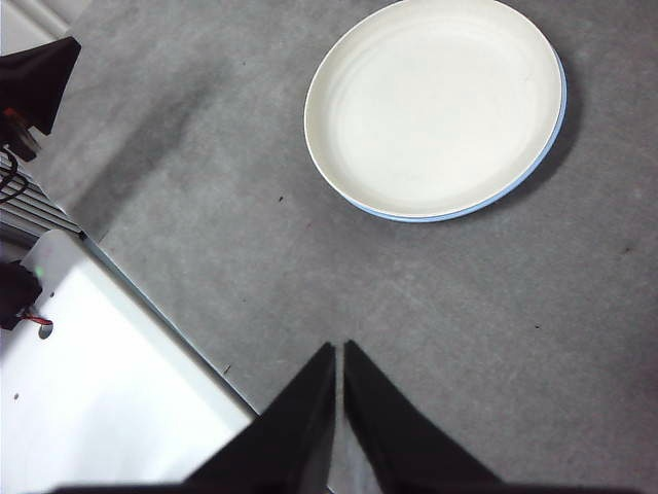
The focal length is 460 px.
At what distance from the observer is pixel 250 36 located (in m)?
0.520

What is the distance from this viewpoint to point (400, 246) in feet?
1.222

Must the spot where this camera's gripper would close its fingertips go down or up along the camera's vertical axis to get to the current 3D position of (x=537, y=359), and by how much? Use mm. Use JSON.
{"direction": "down", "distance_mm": 46}

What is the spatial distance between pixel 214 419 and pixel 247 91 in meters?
0.326

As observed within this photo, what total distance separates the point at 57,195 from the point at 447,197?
45.7cm

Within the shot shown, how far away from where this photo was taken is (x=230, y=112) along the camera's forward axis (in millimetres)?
491

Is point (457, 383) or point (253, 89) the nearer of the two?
point (457, 383)

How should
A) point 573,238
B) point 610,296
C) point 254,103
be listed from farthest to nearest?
1. point 254,103
2. point 573,238
3. point 610,296

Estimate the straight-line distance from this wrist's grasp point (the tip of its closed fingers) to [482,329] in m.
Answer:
0.230

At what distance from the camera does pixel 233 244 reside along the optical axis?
1.417 feet

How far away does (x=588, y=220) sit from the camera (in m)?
0.325

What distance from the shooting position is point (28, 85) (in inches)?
15.29

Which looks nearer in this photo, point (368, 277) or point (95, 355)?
point (368, 277)

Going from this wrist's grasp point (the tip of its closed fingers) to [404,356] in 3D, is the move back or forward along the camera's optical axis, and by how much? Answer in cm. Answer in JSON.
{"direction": "forward", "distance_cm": 21.8}

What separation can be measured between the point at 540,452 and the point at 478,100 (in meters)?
0.265

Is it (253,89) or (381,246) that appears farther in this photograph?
(253,89)

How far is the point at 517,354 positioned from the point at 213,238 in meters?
0.284

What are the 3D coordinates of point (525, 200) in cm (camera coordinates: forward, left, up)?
(34.7, -14.1, 3.4)

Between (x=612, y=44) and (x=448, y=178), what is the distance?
0.165 meters

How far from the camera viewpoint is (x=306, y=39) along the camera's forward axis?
487 mm

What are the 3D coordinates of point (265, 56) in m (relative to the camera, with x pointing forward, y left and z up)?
(0.500, 0.077, 0.204)

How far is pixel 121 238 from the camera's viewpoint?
487 mm

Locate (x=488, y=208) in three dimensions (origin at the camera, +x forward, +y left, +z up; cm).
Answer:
(35.5, -11.6, 2.8)

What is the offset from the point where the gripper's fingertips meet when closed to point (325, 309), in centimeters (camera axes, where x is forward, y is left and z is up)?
(25.4, 1.1, -2.2)

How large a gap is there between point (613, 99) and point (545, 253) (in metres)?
0.131

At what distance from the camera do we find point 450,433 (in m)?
0.313

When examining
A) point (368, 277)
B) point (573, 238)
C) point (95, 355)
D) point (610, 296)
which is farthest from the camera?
point (95, 355)
